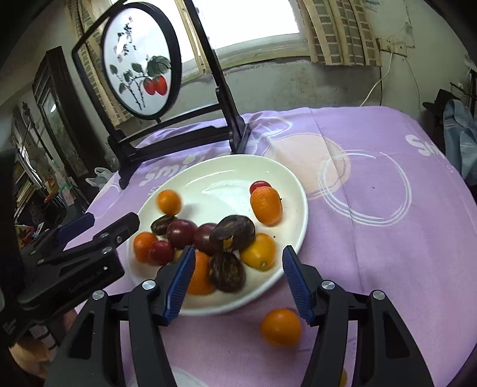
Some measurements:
From the image, the width of the dark wrinkled passion fruit located at (234, 233) is estimated at 0.039 m.
To grasp the orange fruit located at (265, 202), the gripper must open about 0.034 m.
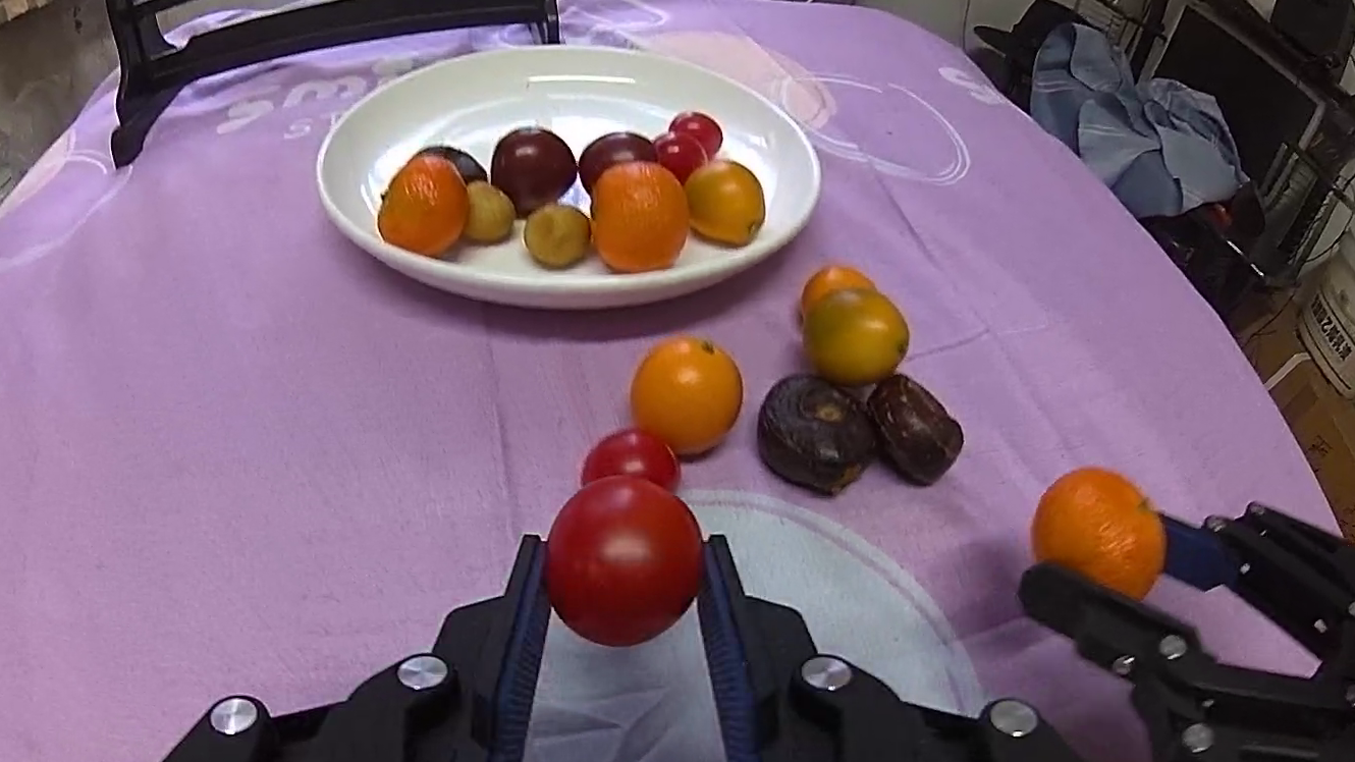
From the image, the width of the red tomato located at (621, 547) is estimated at 0.028 m.
